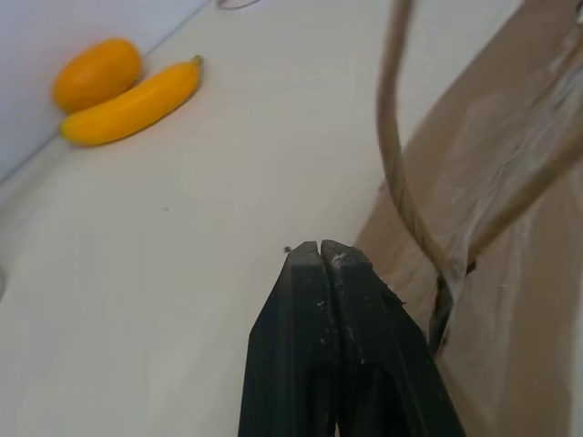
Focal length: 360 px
<question>how far away is point (393, 340) from the camera in this shot</question>
<answer>6.0 centimetres</answer>
<question>How far back from the lens is point (358, 398)?</question>
<answer>5.7 centimetres</answer>
<question>Is point (118, 94) nearer the camera than point (339, 317), or is it the reverse?</question>
<answer>Point (339, 317)</answer>
<question>the camera and point (153, 43) more than 22 centimetres apart? Reply YES or NO.</question>
<answer>YES</answer>
<question>Depth reading at point (179, 116)?</question>
<answer>36.3 centimetres</answer>
<question>What is the depth value of point (175, 213)?</question>
<answer>27.6 centimetres</answer>
